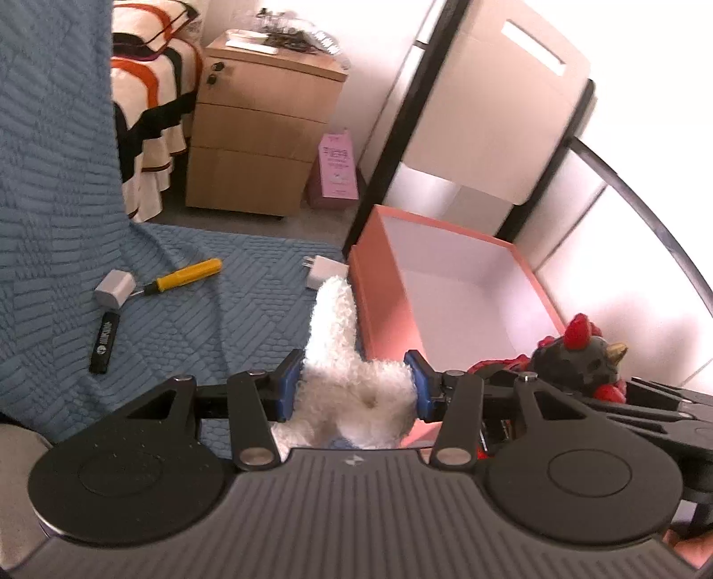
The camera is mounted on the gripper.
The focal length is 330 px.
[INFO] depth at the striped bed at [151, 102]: 0.555 m.
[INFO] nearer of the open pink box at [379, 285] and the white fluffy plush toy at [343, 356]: The white fluffy plush toy.
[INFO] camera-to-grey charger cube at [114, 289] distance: 0.336 m.
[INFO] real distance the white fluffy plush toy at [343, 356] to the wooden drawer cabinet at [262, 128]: 0.957 m.
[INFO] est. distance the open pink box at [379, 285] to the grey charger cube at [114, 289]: 0.354 m.
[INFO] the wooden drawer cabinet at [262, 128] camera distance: 0.910 m.
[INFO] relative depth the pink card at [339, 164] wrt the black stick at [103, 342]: 1.016 m.
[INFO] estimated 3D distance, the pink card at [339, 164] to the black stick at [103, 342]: 1.179 m.
